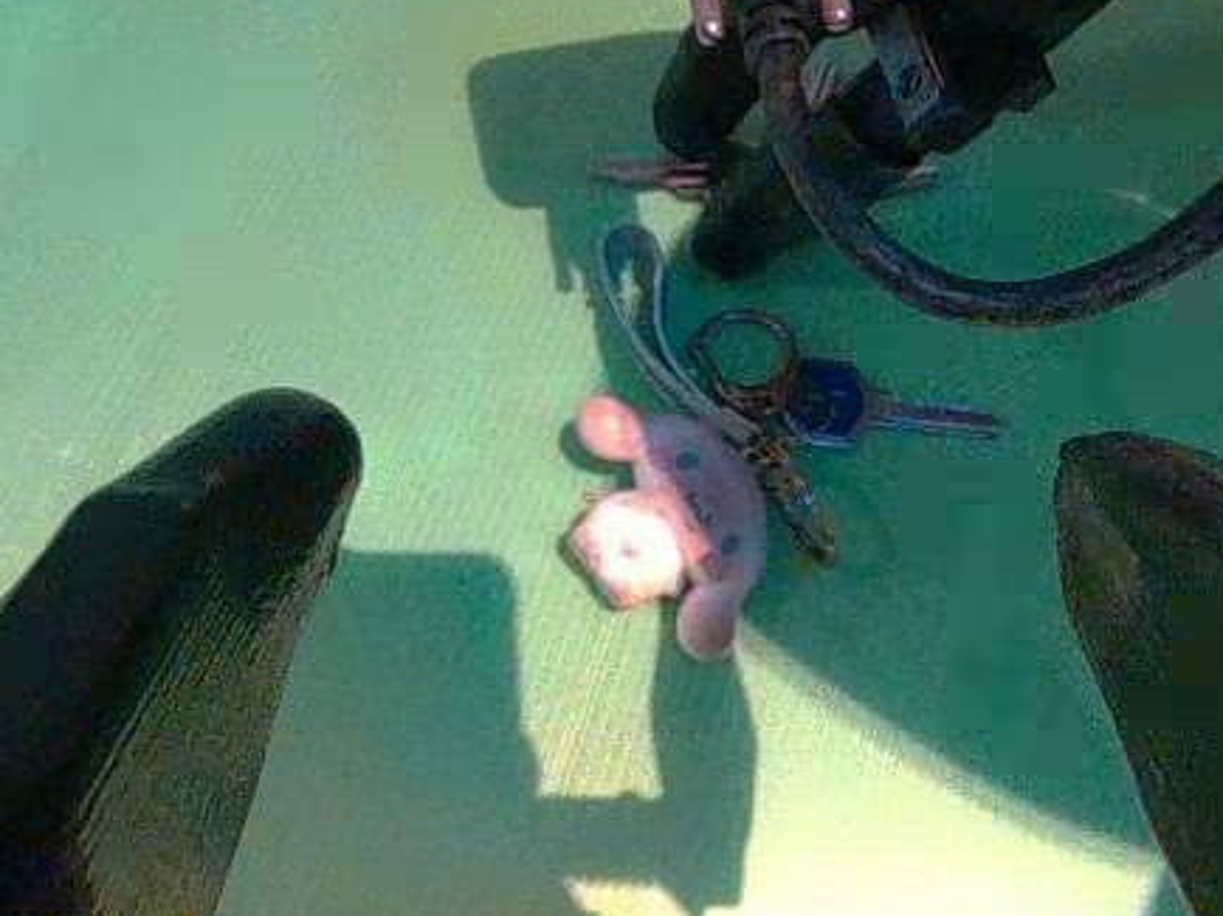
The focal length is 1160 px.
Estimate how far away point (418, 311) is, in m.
0.255
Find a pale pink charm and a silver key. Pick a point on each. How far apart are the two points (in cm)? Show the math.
Pale pink charm: pixel (688, 531), depth ≈ 21.6 cm
Silver key: pixel (832, 410), depth ≈ 23.4 cm
Difference in the image plane ≈ 3.8 cm
Depth difference = 23.4 − 21.6 = 1.8 cm
Distance = √(difference in the image plane² + depth difference²) = √(3.8² + 1.8²) = 4.2 cm
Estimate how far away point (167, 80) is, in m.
0.292
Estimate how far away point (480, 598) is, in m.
0.226
